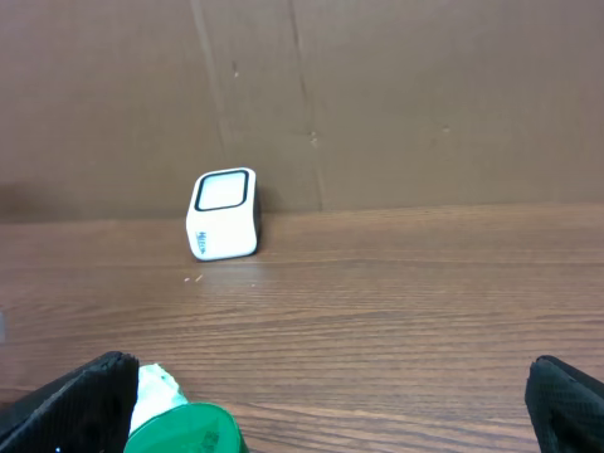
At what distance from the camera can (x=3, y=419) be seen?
0.066 metres

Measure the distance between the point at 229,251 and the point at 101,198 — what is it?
14.75 inches

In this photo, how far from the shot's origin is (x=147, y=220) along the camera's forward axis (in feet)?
2.434

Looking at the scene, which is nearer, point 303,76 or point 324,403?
point 324,403

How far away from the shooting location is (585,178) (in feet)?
1.714

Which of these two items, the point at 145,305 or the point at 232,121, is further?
the point at 232,121

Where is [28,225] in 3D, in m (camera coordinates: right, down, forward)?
(-0.527, -0.001, 0.827)

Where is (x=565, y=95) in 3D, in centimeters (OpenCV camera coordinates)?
(33.5, -16.7, 48.9)

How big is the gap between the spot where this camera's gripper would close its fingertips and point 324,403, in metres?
0.243

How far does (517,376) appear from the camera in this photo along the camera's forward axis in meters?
0.301

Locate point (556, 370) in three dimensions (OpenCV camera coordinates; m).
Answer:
(0.053, 0.030, 0.080)

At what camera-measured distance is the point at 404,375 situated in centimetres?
32.4

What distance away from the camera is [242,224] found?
1.766 feet

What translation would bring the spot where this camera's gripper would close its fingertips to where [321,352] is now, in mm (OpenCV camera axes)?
(11, 79, 271)

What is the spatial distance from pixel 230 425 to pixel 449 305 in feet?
0.851

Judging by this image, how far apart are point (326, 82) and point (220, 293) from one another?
0.321 metres

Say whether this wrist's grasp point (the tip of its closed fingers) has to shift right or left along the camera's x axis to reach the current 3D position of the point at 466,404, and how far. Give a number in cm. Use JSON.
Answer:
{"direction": "right", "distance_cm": 11.3}

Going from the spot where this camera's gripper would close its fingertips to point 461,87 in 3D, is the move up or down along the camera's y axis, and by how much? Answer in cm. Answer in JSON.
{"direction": "up", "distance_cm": 21.8}

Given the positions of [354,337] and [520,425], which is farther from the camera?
[354,337]

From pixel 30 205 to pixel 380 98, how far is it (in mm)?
729

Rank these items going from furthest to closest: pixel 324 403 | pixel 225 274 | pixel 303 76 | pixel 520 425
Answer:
pixel 303 76 > pixel 225 274 > pixel 324 403 > pixel 520 425

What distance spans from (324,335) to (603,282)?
28.2cm

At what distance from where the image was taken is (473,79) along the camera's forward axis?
0.514 meters

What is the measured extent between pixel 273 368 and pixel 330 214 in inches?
12.73

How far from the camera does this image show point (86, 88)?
696 millimetres

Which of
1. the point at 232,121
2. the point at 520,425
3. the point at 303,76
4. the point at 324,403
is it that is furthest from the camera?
the point at 232,121

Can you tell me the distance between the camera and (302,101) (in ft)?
1.946
